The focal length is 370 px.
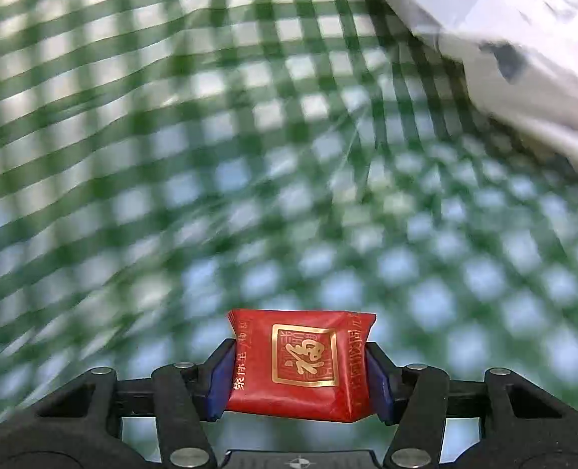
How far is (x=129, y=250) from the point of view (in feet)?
1.27

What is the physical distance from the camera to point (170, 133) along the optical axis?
1.300 ft

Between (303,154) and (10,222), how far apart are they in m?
0.36

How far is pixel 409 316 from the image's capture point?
0.28 metres

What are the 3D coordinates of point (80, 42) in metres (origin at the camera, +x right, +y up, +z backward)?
(-0.245, 0.230, -0.352)

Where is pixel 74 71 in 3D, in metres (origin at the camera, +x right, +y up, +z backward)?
(-0.248, 0.193, -0.355)

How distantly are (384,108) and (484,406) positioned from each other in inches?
17.88

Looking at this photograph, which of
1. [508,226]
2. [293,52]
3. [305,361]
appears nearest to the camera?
[305,361]

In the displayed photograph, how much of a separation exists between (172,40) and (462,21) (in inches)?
14.60

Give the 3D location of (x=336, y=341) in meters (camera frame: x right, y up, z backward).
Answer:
(0.017, -0.037, -0.127)

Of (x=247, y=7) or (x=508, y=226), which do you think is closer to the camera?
(x=508, y=226)

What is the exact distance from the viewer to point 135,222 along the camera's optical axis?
0.39m

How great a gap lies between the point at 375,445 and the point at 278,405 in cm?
11.4

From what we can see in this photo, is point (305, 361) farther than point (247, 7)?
No

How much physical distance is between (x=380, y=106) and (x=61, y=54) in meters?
0.41

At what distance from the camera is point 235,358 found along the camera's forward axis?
0.12 metres

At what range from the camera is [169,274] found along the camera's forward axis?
0.38 metres

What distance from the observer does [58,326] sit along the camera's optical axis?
33.5cm

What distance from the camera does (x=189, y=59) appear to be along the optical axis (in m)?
0.40

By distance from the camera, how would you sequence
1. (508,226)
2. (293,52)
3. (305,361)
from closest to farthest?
1. (305,361)
2. (508,226)
3. (293,52)

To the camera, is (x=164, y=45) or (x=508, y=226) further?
(x=164, y=45)

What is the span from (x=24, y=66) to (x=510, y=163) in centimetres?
65.0

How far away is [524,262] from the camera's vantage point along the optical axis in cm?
29.5
